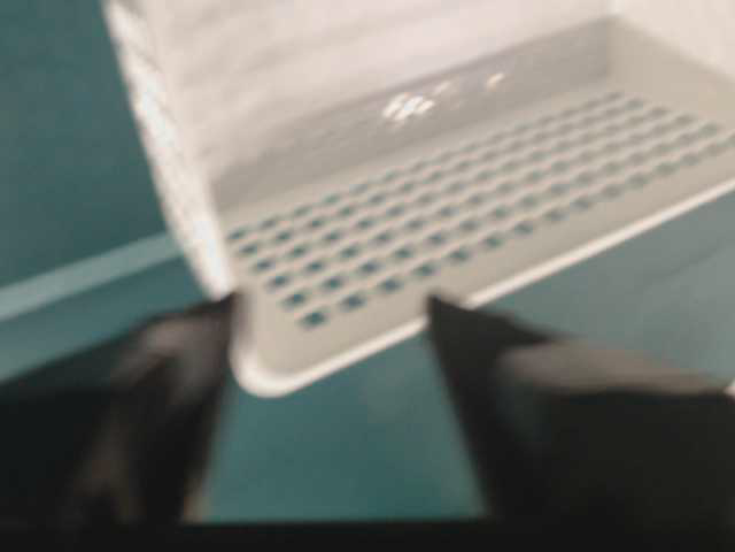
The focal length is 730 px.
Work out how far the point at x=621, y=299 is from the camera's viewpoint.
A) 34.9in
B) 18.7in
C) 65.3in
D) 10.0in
B
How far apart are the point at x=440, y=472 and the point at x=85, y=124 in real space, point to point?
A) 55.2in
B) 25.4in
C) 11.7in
C
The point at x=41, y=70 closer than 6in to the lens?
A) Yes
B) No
B
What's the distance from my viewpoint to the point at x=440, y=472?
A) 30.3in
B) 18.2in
B
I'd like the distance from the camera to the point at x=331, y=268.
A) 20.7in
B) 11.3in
B
